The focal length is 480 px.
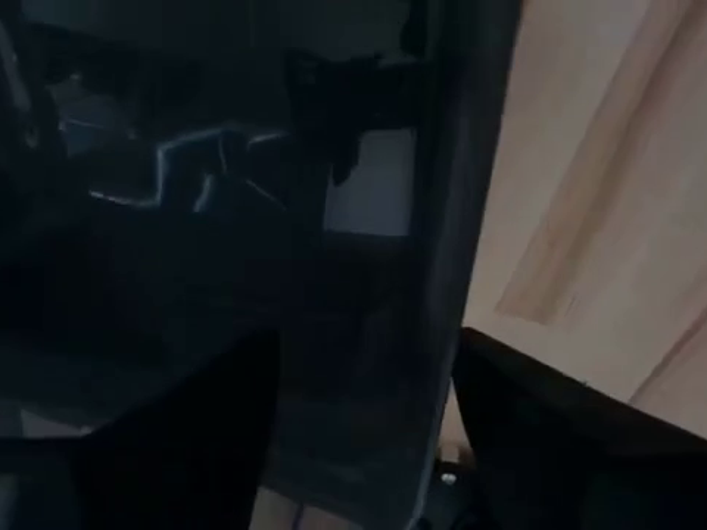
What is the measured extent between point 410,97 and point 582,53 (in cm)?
8.4

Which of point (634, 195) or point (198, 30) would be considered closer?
point (198, 30)

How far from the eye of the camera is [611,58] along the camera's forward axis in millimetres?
202

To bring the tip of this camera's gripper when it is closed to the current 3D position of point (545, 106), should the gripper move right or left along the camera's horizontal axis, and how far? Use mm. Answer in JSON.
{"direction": "right", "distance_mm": 80}

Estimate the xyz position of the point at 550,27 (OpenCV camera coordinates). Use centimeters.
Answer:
(8.1, -9.8, 20.0)

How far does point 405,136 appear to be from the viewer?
0.591 ft

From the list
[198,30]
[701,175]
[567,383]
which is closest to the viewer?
[567,383]

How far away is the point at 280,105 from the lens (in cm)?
18.2

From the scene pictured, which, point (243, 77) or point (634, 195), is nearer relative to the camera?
point (243, 77)

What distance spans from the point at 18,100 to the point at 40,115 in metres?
0.010

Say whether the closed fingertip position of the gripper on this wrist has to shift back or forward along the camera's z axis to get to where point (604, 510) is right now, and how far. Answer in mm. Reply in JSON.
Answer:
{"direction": "back", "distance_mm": 50}

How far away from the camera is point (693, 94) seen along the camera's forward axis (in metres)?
0.204

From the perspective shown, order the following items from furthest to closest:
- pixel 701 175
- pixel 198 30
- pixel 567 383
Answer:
pixel 701 175 → pixel 198 30 → pixel 567 383

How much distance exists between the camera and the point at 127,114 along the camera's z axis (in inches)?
7.29

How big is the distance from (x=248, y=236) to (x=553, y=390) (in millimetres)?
139

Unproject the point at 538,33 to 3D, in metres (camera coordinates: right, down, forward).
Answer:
(0.077, -0.097, 0.202)

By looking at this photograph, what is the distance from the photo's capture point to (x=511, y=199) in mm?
240

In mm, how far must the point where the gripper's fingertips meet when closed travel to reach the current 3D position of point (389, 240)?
83

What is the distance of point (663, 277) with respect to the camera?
0.247m

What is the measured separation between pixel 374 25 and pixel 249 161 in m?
0.068

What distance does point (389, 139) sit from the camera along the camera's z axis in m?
0.181

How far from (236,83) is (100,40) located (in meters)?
0.056

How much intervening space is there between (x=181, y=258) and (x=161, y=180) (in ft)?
0.107

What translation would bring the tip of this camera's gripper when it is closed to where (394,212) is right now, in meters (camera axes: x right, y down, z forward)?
(0.011, -0.040, 0.076)

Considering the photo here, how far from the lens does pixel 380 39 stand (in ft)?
0.570

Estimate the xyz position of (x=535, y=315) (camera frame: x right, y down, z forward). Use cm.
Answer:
(10.1, 2.9, 27.1)

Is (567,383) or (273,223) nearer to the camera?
(567,383)
